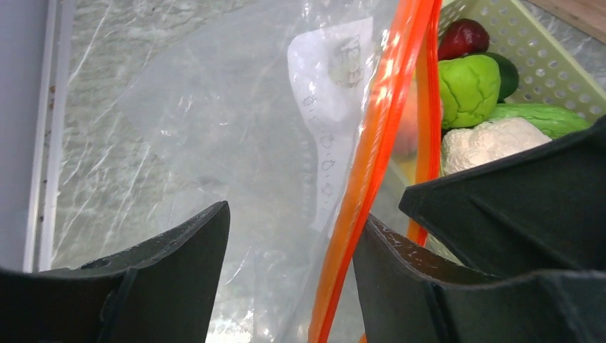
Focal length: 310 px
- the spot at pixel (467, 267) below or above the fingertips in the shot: below
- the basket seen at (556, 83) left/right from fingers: right 26.6 cm
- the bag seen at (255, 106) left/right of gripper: left
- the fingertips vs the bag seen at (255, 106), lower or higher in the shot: lower
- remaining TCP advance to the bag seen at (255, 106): 21.4 cm
